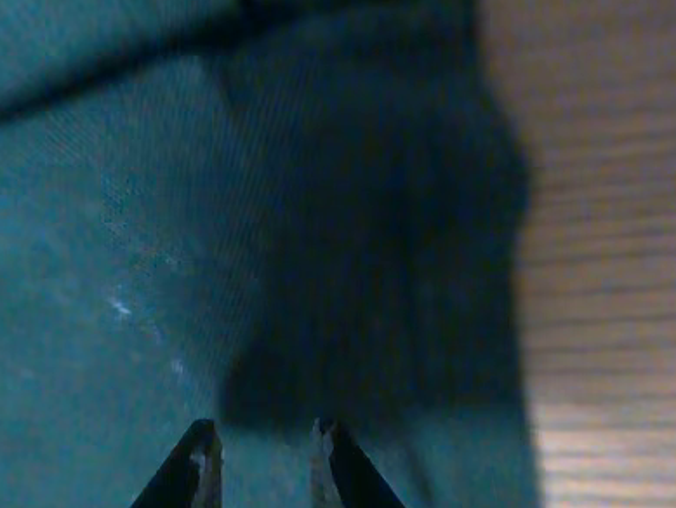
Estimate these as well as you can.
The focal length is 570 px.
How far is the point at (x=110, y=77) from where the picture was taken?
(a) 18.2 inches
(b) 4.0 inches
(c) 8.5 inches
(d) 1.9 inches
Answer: b
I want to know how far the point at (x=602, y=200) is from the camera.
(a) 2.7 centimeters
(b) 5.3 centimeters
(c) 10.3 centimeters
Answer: c
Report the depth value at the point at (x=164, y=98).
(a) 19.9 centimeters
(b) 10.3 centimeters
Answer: b
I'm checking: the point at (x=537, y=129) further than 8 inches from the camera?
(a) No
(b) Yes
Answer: a
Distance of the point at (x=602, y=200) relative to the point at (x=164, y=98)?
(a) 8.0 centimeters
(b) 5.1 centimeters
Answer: a
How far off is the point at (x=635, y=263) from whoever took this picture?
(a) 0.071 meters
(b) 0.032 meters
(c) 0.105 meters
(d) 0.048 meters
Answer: c
